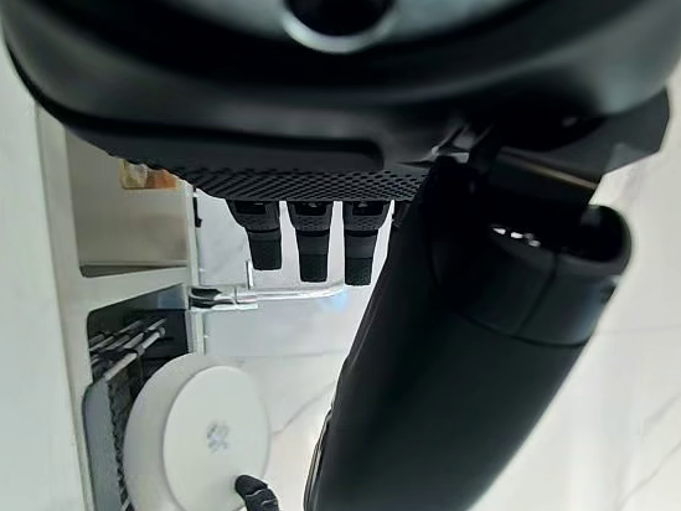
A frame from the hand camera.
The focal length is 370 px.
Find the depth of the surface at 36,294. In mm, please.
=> ~180mm.
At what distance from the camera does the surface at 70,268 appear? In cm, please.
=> ~21cm.
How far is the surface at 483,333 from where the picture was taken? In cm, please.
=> ~6cm.
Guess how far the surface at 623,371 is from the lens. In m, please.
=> ~0.72m.
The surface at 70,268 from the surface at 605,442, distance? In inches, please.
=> ~36in.
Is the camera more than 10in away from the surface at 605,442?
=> Yes.
